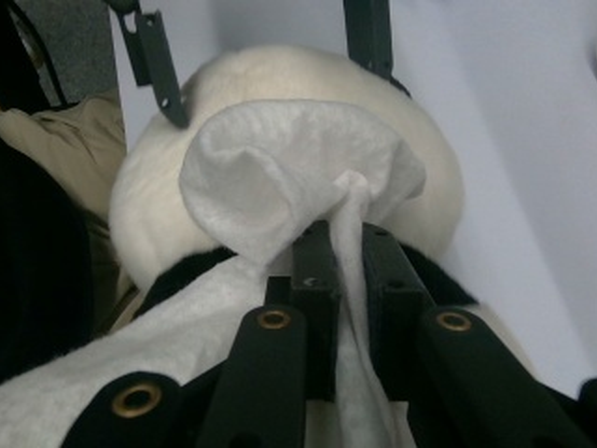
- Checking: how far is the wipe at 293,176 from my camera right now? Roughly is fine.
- 105 millimeters
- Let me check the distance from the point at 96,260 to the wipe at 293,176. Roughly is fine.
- 301 millimeters
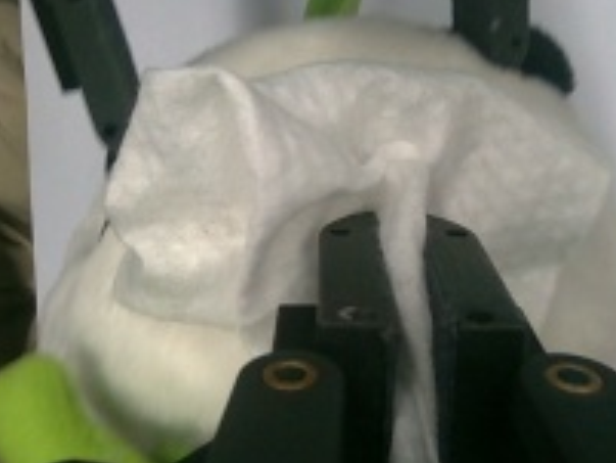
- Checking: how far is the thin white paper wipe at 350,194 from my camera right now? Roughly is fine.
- 104 millimeters
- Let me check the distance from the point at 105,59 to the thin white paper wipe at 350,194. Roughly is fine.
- 70 millimeters
